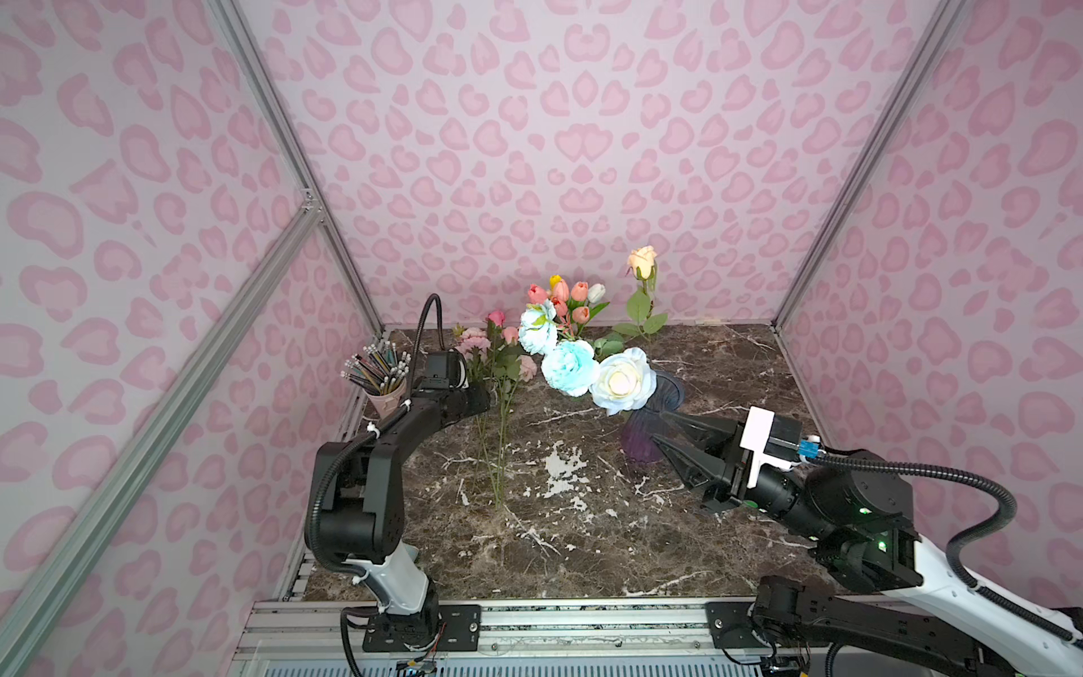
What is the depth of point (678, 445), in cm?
44.7
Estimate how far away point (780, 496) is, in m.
0.441
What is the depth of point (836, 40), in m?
0.757
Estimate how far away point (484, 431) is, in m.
1.006
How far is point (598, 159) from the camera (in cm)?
91.8
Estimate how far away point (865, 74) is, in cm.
78.6
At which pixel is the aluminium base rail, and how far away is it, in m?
(470, 637), 0.743 m
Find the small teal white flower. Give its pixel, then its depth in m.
(538, 329), 0.523 m
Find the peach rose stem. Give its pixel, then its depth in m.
(642, 261), 0.739 m
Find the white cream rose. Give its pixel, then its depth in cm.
(623, 382), 55.3 cm
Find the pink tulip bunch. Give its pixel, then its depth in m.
(576, 307), 0.834 m
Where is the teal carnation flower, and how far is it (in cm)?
(571, 365), 55.4 cm
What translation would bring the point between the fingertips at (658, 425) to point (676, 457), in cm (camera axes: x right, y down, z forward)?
1.9, 3.6, -0.2
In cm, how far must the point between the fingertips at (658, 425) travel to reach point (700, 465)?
6.2
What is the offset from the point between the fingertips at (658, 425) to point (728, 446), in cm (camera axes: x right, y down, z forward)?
7.3, 2.1, -1.4
